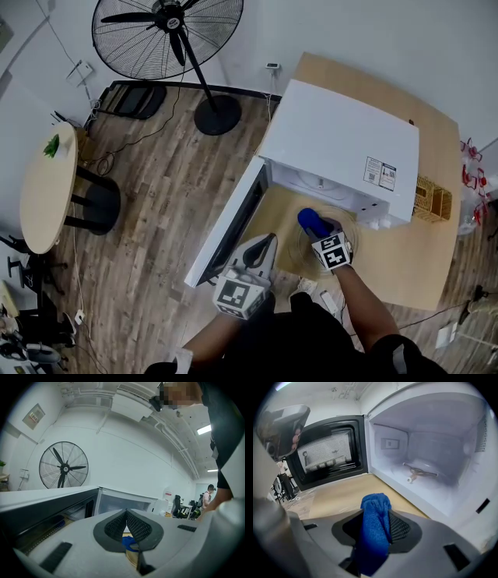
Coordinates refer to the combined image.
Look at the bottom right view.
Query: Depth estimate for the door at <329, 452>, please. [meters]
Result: 0.177 meters, roughly.
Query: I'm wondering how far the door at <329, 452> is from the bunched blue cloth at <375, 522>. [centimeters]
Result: About 26.2 centimeters apart.
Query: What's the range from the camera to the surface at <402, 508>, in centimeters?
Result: Roughly 12.7 centimeters.
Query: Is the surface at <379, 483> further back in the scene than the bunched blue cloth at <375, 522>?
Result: yes
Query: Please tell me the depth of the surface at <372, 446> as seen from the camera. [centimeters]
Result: The depth is 21.6 centimeters.
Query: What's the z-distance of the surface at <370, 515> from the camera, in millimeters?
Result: Maybe 85 millimeters.
